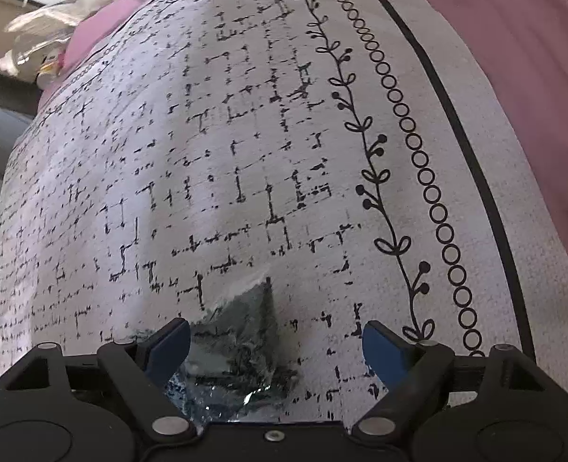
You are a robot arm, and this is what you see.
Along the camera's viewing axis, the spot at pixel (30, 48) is 60.0cm out.
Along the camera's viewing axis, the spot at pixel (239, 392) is 16.7cm out.
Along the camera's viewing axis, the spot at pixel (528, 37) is 14.9cm out.
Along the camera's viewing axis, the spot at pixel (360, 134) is 20.2cm out.
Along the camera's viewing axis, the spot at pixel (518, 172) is 15.7cm out.
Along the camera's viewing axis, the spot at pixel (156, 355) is 10.1cm out.
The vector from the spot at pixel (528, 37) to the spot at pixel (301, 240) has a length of 19.1cm.
